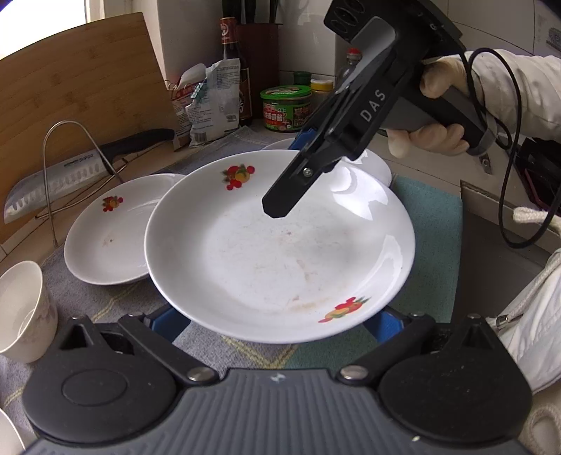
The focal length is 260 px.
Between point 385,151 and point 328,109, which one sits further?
point 385,151

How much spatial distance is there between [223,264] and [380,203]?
0.117 meters

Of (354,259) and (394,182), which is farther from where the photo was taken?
(394,182)

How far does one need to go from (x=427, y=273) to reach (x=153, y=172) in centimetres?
42.3

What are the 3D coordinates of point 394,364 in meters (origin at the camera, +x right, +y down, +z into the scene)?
(0.034, 0.038, 0.064)

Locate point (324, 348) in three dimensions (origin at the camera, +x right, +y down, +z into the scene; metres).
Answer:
(0.035, 0.086, 0.184)

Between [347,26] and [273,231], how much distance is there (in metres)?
0.181

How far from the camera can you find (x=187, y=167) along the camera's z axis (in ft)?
1.299

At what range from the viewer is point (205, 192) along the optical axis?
20.4cm

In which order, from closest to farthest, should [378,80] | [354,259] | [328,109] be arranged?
1. [378,80]
2. [354,259]
3. [328,109]

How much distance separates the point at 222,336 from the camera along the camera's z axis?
193mm

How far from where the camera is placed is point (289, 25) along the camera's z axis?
460 millimetres

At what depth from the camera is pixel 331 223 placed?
0.644 ft

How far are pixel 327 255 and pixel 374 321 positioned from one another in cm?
6.9

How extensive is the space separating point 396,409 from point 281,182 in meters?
0.123

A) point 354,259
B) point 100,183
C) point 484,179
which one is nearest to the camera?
point 354,259

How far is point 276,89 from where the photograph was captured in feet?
1.619

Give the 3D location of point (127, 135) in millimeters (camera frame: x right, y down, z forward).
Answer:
(-232, -154, 334)

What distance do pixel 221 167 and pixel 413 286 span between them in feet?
0.675

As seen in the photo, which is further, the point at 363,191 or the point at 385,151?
the point at 385,151

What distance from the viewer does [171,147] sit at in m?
0.461

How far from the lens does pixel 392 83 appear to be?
0.109 metres

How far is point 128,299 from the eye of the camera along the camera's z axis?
21.6 cm
